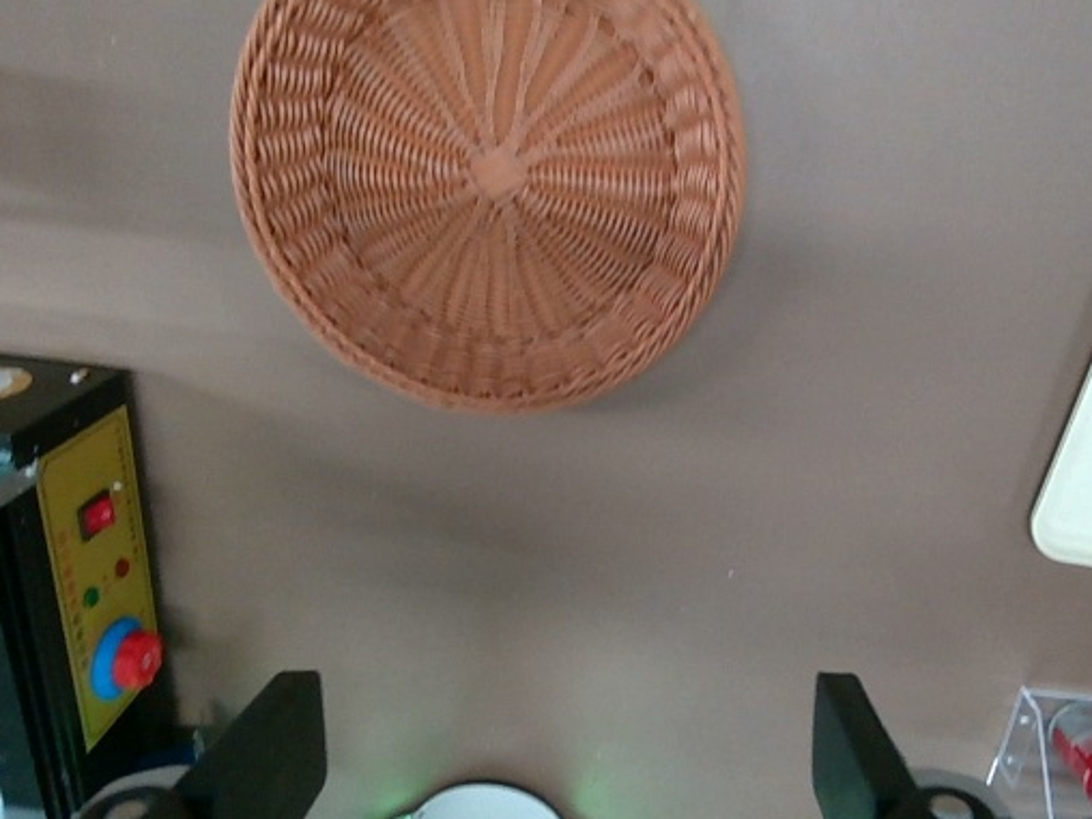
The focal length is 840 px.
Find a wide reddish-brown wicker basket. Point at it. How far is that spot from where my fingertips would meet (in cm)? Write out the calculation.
Where the fingertips would meet: at (575, 685), depth ≈ 16.3 cm
Wide reddish-brown wicker basket: at (491, 153), depth ≈ 51.1 cm
Ahead = object depth − fingertip depth = 51.1 − 16.3 = 34.8 cm
Right of the fingertips ≈ -7.8 cm
Down from the fingertips ≈ -21.5 cm
Straight-line distance = √(ahead² + right² + down²) = √(34.8² + (-7.8)² + (-21.5)²) = 41.6 cm
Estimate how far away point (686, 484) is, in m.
0.61
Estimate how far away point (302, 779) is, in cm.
14.0
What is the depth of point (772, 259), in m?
0.54
